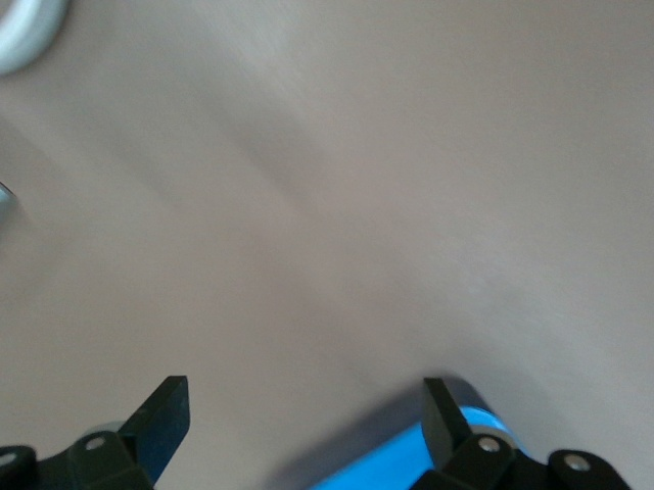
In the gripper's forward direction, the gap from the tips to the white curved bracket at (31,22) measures 4.6 inches.
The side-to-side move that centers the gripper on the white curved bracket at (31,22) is 7.5 inches to the left.
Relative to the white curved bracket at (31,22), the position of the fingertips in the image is lower.
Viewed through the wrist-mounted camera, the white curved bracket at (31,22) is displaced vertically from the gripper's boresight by 8.0 inches up.
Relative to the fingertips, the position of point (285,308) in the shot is higher.
